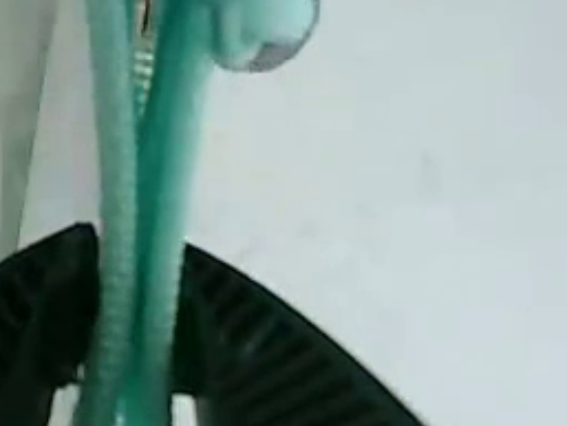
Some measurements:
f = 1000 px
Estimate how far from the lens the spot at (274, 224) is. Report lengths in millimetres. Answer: Depth: 397 mm.
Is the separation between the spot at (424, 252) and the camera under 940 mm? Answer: yes
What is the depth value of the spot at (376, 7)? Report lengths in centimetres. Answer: Around 41.4 cm.
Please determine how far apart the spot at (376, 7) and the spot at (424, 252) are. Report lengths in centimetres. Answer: 10.6 cm or so.
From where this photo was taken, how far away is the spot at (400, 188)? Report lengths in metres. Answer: About 0.432 m from the camera.
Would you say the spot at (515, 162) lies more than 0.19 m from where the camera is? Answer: yes
